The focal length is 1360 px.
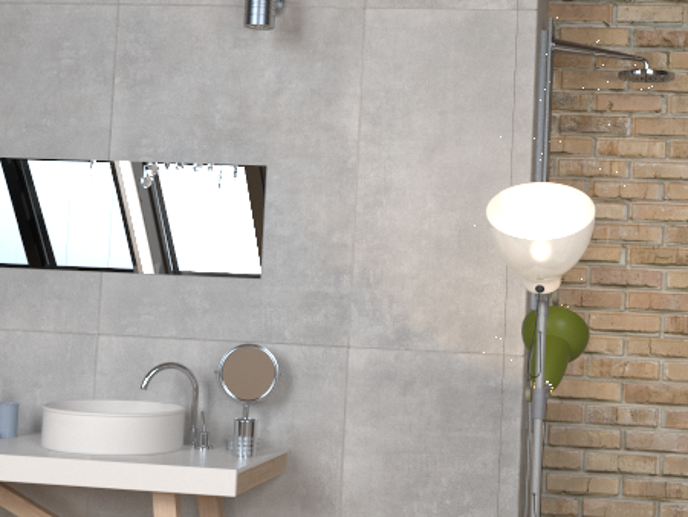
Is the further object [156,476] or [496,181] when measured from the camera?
[496,181]

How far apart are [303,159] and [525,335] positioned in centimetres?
128

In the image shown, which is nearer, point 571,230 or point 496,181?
point 571,230

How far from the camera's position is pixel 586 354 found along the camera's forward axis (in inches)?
145

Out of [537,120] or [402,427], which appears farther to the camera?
[402,427]

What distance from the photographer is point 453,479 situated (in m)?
4.40

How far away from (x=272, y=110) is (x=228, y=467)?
123 cm

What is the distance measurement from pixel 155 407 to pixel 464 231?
1.18 metres

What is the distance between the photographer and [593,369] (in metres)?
3.68

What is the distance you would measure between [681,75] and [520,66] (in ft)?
1.46

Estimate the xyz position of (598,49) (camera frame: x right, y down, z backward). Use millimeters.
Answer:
(706, -579, -3703)

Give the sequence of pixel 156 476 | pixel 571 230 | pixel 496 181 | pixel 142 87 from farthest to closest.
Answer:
1. pixel 142 87
2. pixel 496 181
3. pixel 156 476
4. pixel 571 230

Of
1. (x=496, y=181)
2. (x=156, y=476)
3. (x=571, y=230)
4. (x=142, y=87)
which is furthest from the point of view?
(x=142, y=87)

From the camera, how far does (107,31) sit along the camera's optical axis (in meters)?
4.71

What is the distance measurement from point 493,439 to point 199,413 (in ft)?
3.23

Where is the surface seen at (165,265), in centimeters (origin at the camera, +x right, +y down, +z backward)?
(-59, 2, -463)

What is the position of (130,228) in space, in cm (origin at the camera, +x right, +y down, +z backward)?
(-72, -10, -466)

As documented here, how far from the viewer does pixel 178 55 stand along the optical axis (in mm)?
4645

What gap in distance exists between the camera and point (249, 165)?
15.0 feet

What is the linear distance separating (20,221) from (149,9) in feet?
2.78

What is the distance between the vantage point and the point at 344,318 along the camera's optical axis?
449 cm

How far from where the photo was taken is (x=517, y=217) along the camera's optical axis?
334 cm

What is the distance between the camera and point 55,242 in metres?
4.72
